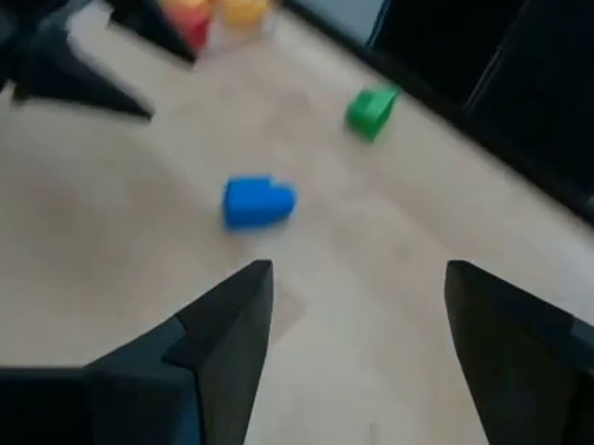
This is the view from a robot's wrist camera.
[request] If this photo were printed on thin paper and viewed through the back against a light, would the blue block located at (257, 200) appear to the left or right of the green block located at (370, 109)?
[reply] Right.
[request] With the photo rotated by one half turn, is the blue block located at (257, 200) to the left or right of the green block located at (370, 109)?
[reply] Right.
